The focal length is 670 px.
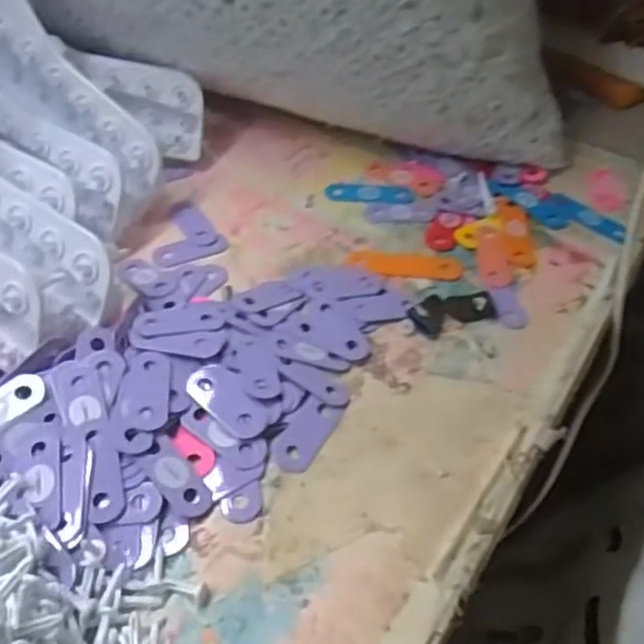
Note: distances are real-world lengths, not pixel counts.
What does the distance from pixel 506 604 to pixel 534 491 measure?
0.668 ft

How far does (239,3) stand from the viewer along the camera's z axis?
0.491 metres

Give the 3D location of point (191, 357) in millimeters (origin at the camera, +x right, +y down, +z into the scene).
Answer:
(-82, 22, 422)

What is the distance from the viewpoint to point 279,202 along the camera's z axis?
562 mm

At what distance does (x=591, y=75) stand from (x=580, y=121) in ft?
0.176

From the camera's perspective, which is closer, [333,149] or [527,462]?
[527,462]

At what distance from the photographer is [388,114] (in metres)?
0.550

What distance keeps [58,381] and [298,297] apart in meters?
0.170

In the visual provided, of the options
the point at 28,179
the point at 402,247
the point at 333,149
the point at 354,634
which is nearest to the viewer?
the point at 354,634

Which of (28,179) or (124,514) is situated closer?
(124,514)

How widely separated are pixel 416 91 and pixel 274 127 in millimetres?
160

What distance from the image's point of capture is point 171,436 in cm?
39.0

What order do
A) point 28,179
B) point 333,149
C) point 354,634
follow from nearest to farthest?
1. point 354,634
2. point 28,179
3. point 333,149

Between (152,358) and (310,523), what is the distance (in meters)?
0.140

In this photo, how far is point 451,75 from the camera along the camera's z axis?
0.528m

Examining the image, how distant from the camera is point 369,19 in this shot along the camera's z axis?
492 mm

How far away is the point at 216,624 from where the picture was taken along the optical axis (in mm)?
331

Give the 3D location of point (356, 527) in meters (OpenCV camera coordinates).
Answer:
(0.019, 0.113, 0.369)

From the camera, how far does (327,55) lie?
51.4 cm

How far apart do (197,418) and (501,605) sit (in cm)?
49.1

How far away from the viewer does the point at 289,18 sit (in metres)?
0.493

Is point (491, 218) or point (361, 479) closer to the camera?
point (361, 479)

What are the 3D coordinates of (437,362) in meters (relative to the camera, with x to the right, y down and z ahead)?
(0.078, 0.027, 0.452)
